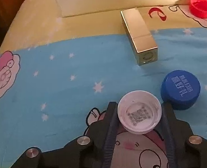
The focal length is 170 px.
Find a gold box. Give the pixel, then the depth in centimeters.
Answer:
[140, 41], 14.1 centimeters

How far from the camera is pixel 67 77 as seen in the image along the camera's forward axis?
0.505 ft

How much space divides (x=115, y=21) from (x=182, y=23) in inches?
2.93

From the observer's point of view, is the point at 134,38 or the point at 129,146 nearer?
the point at 129,146

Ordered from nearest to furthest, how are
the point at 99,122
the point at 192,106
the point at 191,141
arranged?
the point at 191,141 < the point at 99,122 < the point at 192,106

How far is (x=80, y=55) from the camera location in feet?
0.538

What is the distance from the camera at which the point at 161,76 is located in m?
0.138

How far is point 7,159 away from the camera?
0.122 meters

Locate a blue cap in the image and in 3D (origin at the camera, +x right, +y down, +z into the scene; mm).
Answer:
(180, 85), at (55, 2, 116)

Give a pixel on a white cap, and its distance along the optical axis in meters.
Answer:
(139, 115), 0.116 meters

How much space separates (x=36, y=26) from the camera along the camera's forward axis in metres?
0.204

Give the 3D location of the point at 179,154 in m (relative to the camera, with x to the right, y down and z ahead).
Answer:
(0.032, 0.033, 0.068)

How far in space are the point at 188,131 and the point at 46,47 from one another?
0.157 metres

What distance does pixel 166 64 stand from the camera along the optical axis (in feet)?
0.467

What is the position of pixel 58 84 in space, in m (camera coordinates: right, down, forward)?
(-0.040, 0.001, 0.152)

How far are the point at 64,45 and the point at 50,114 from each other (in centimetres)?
7.3

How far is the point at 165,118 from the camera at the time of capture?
9.7 centimetres

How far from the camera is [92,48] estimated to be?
0.166 meters

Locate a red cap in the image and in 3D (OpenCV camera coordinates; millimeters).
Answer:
(201, 6), at (114, -91, 167)

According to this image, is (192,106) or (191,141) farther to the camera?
(192,106)

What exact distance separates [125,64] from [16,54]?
5.00 inches
